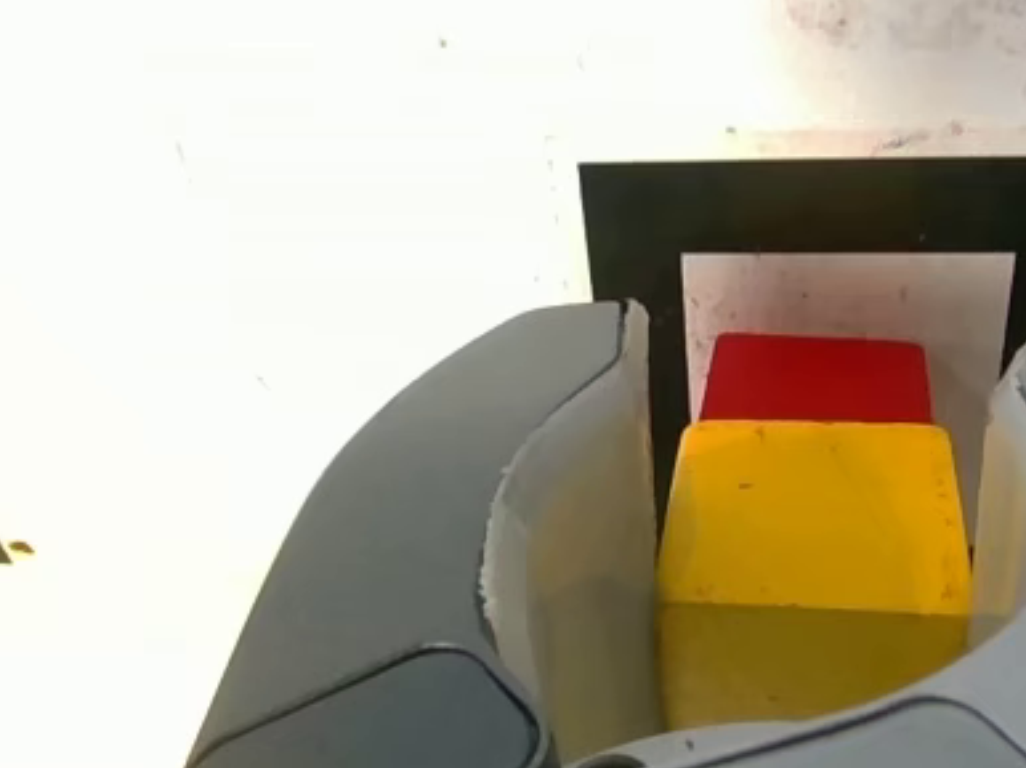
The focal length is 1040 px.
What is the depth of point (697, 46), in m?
0.18
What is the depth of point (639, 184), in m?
0.19
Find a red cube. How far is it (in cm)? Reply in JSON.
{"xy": [814, 376], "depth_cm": 19.3}
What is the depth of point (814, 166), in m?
0.18
